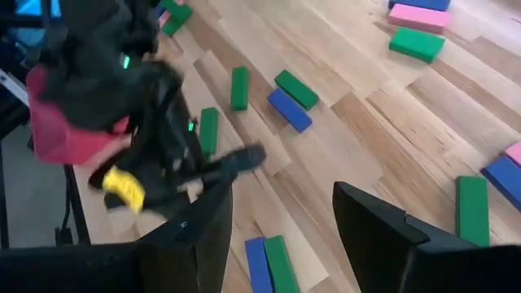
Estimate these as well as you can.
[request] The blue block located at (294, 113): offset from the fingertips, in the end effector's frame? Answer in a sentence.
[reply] You'd move 2.9 cm right, 3.2 cm down and 27.6 cm forward.
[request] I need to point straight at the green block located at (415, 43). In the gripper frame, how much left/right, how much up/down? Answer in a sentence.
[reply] You'd move 18.9 cm right and 6.2 cm up.
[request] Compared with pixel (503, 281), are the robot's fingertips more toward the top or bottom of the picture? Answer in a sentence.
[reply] The robot's fingertips are nearer the top of the picture than pixel (503, 281).
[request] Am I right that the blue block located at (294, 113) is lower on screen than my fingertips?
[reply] No.
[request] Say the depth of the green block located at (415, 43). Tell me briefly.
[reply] 35.1 cm.
